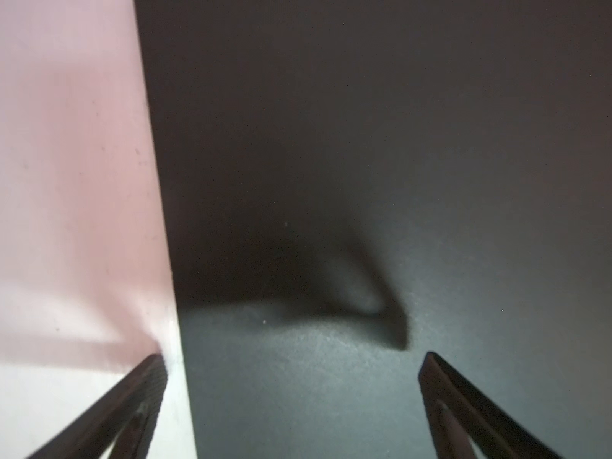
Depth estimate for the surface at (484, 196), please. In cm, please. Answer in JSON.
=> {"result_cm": 9.3}
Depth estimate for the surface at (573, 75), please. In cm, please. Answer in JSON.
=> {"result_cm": 8.5}
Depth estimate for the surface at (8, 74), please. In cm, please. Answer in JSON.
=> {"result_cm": 6.1}
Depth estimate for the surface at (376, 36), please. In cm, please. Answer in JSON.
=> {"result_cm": 7.3}
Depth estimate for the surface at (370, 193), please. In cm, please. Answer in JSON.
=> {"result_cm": 8.7}
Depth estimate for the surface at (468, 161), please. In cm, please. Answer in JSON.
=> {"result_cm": 8.8}
